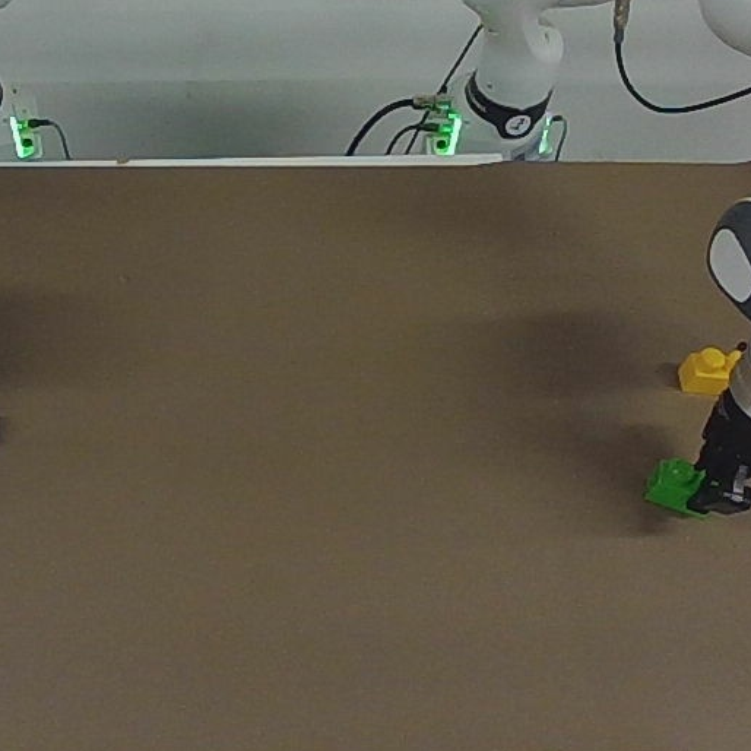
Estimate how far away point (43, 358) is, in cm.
104.9
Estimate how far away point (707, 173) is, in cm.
124.7
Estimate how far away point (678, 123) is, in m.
2.058
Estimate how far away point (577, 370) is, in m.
1.047
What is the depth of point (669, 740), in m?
0.818
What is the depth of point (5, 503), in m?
0.944
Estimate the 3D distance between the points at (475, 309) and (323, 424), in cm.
25.5
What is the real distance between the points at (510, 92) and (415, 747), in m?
0.890
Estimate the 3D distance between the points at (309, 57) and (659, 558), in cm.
128.7
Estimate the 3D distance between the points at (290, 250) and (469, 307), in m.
0.236
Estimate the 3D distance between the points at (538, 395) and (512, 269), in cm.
18.6
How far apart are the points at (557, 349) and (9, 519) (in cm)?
65.5
